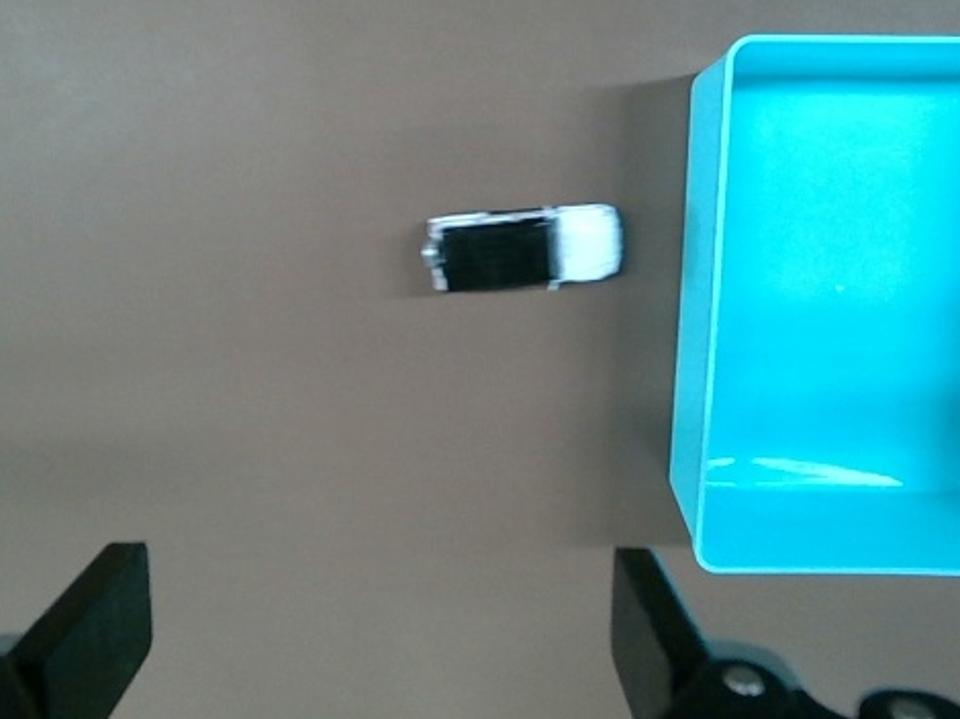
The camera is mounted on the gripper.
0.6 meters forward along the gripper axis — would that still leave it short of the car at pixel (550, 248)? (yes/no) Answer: no
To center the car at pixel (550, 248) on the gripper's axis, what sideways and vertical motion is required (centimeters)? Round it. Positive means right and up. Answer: +9, +4
